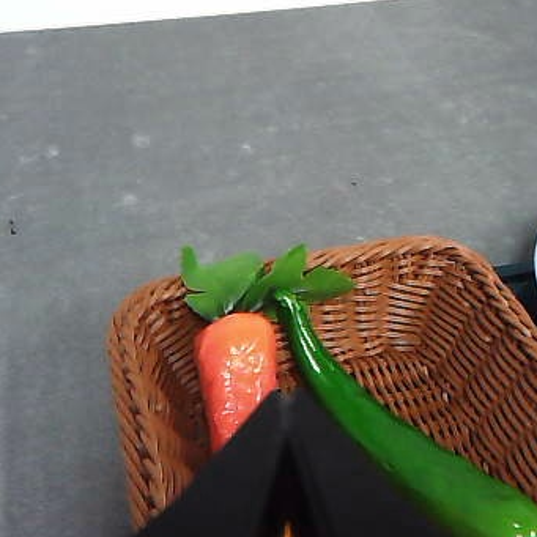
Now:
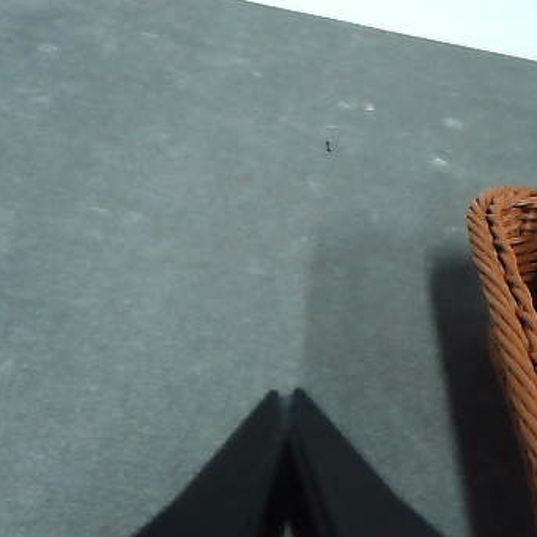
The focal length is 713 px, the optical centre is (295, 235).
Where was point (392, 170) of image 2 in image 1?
[81, 233]
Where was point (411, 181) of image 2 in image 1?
[101, 240]
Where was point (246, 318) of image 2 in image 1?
out of view
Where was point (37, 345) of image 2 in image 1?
out of view
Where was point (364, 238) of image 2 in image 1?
[57, 338]
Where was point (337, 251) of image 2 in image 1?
[30, 367]
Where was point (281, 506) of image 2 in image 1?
on the gripper
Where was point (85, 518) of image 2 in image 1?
out of view
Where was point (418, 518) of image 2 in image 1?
on the gripper
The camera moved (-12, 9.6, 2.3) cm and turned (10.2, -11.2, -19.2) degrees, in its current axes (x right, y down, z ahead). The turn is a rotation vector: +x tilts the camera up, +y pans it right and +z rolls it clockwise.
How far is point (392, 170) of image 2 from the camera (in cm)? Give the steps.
In image 1: (81, 233)
Lens distortion: small
Without the rotation = (81, 233) rotated by (-10.2, 11.2, 19.2) degrees = (214, 311)
Parallax in x = 214 − 392 = -178 px
Pixels from centre = 214 − 295 = -81 px
Depth = (focal length × move right − pixels from centre × move ahead) ÷ parallax = (713 × (-12) − (-81) × 2.3) ÷ (-178) = (-8556 − (-186.3)) ÷ (-178) = -8369.7 ÷ (-178) = 47.0 cm
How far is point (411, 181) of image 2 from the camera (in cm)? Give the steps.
In image 1: (101, 240)
Lens distortion: small
Without the rotation = (101, 240) rotated by (-10.2, 11.2, 19.2) degrees = (229, 324)
Parallax in x = 229 − 411 = -182 px
Pixels from centre = 229 − 295 = -66 px
Depth = (focal length × move right − pixels from centre × move ahead) ÷ parallax = (713 × (-12) − (-66) × 2.3) ÷ (-182) = (-8556 − (-151.8)) ÷ (-182) = -8404.2 ÷ (-182) = 46.2 cm
